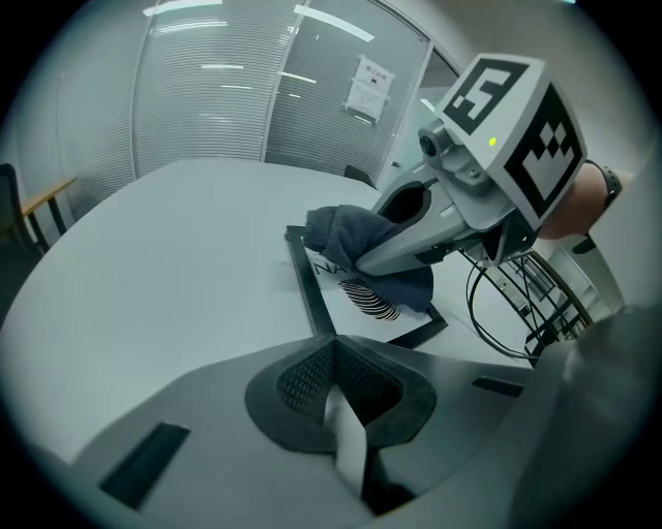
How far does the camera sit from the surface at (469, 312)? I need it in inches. 7.8 inches
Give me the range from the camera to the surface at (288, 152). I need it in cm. 107.1 centimetres
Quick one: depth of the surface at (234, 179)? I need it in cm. 34.9 centimetres
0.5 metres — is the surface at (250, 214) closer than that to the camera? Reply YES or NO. YES
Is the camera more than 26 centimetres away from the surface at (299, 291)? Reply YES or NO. NO
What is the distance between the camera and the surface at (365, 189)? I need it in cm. 71.5 centimetres
